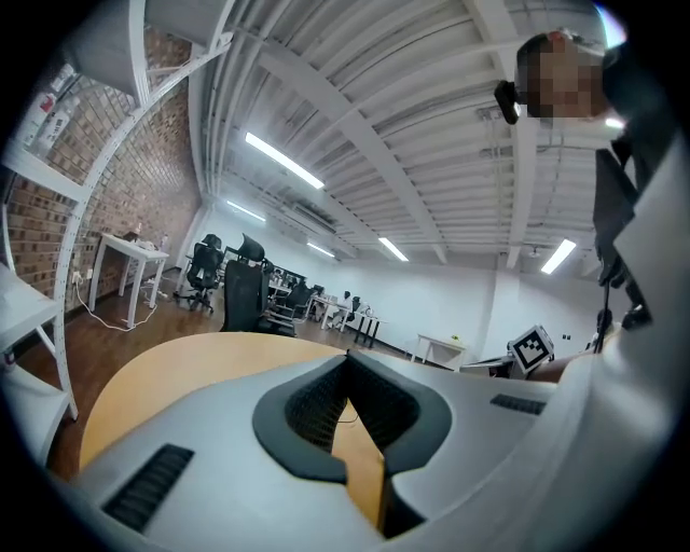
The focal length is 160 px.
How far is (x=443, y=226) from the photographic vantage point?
2942 millimetres

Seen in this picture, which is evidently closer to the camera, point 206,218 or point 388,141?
point 388,141

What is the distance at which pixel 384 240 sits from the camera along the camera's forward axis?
126.31 inches

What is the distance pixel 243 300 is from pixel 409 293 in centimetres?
402.1

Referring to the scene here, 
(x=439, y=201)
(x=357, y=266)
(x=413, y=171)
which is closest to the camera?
(x=413, y=171)

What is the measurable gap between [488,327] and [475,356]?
71.0cm

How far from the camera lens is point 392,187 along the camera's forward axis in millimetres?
2004

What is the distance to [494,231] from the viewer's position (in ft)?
7.81

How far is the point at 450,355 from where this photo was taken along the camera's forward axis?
294.8 cm

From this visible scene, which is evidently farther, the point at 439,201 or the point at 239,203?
the point at 239,203

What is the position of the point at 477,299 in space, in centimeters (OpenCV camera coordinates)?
(288.8, 54.3, 304.9)

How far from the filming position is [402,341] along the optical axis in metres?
3.94

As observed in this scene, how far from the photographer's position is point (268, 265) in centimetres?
175.4

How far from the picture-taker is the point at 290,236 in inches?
191.74

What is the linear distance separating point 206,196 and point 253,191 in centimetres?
149.5

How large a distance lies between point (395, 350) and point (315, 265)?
3.51 metres

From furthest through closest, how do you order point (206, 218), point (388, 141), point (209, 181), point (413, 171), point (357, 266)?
1. point (357, 266)
2. point (206, 218)
3. point (209, 181)
4. point (413, 171)
5. point (388, 141)

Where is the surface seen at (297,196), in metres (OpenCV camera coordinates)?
(-1.175, -1.830, 3.503)

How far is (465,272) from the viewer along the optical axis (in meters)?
3.40

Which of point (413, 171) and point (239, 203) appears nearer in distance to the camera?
point (413, 171)

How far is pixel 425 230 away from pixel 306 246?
3688mm

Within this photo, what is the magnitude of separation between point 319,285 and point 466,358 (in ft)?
15.88

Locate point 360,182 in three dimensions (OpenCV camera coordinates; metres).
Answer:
(0.227, -1.575, 2.556)
